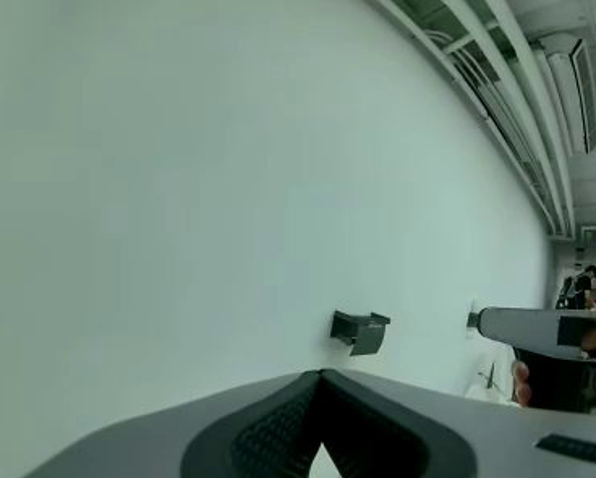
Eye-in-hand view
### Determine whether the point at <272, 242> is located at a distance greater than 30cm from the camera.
Yes

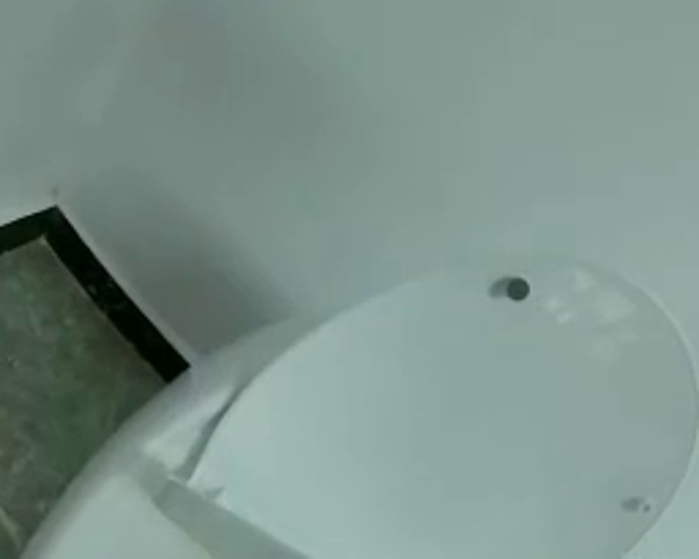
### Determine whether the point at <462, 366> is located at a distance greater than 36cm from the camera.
No

